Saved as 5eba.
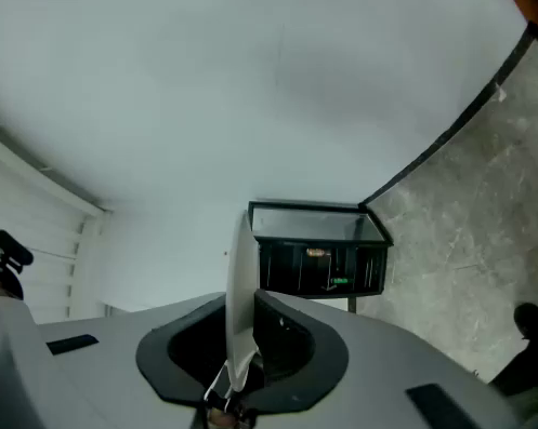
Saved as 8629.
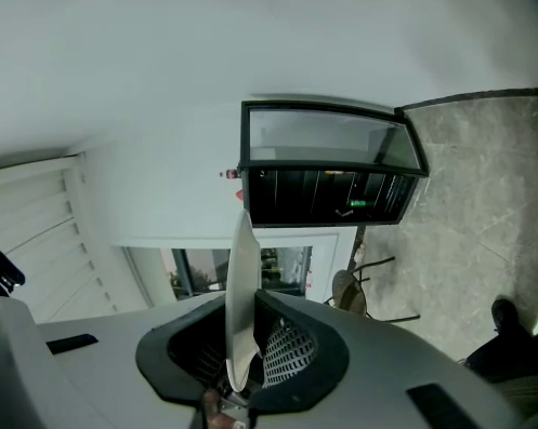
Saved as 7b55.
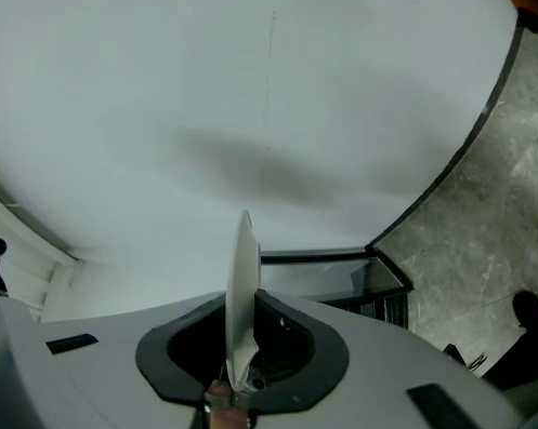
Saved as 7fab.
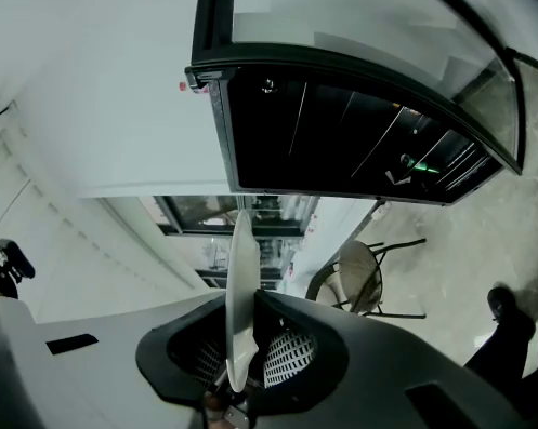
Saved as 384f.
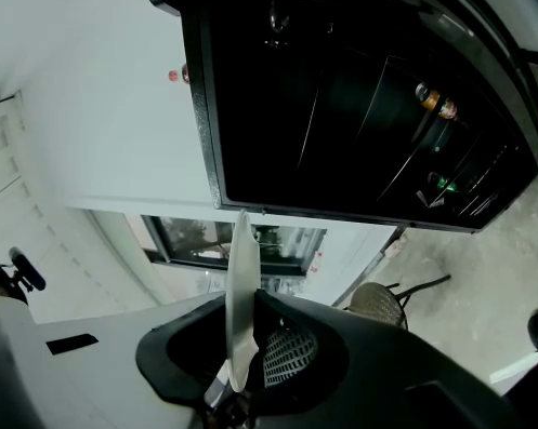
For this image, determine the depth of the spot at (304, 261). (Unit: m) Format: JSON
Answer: {"answer_m": 1.510}
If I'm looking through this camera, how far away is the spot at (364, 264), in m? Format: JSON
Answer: {"answer_m": 1.045}
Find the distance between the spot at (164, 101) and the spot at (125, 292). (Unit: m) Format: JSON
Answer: {"answer_m": 2.309}
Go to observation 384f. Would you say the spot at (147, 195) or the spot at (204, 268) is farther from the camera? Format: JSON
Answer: {"answer": "spot at (204, 268)"}
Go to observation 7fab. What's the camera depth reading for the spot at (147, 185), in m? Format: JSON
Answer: {"answer_m": 0.834}
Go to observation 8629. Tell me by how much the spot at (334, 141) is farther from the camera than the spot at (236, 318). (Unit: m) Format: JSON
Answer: {"answer_m": 0.682}
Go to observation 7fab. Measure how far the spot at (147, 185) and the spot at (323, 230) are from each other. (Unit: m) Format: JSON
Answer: {"answer_m": 1.316}
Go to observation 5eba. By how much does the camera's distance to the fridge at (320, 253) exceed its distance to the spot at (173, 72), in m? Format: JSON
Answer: {"answer_m": 0.754}
